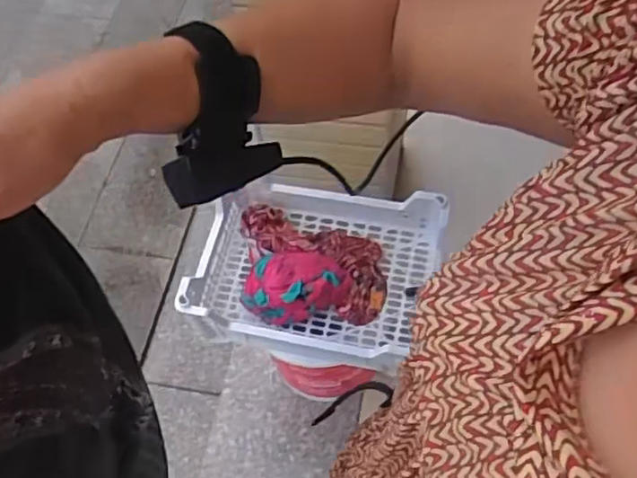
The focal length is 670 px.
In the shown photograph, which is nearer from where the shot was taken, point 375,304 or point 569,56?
point 569,56

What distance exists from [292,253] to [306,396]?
448mm

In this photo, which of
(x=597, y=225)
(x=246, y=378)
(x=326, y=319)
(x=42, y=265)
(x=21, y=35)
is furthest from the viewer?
(x=21, y=35)

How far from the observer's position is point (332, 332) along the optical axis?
3.862 ft

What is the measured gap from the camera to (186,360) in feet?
6.084

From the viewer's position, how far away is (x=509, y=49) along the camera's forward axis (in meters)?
0.381

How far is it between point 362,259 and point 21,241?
0.871 meters

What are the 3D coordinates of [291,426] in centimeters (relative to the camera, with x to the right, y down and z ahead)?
(-6.2, 42.3, 152.0)

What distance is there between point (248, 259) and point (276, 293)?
8.9cm

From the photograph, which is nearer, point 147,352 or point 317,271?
point 317,271

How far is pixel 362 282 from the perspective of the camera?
1.194 m

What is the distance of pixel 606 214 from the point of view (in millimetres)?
276

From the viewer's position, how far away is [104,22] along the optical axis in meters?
2.309

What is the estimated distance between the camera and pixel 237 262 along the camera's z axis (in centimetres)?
120.3

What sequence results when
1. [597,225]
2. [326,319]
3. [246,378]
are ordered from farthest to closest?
[246,378]
[326,319]
[597,225]

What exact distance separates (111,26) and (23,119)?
2020mm

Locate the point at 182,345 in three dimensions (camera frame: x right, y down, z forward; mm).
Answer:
(-380, 297, 1878)

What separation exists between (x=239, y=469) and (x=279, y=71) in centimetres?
127.8

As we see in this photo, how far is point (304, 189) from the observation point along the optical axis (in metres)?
1.167

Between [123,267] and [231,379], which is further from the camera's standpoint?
[123,267]

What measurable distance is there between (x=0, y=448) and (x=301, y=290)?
77.2 cm

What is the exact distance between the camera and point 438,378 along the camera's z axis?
1.105 ft

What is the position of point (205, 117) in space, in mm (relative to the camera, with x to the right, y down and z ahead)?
(-65, -70, 388)
